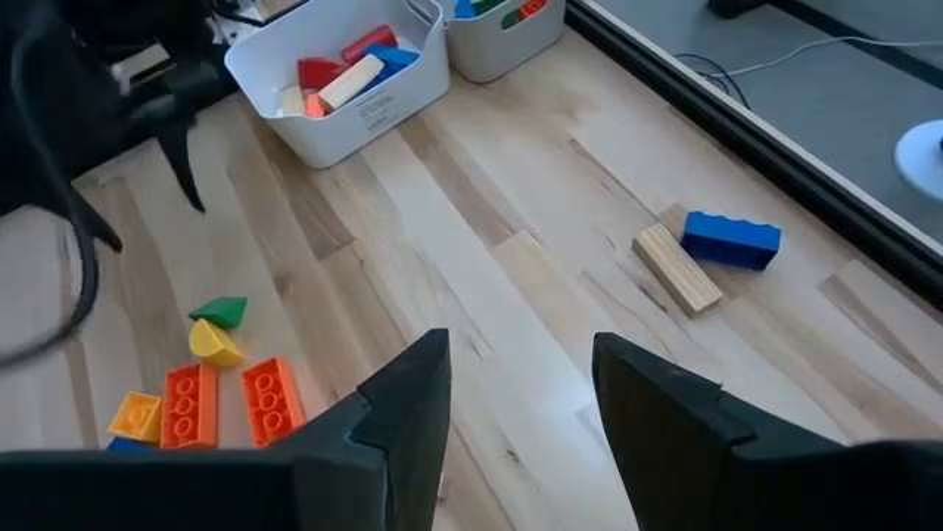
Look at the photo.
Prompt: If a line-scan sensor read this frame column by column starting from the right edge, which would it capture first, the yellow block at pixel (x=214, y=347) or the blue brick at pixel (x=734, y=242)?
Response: the blue brick

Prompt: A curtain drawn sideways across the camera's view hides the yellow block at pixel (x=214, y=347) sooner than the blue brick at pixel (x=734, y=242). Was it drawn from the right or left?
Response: left

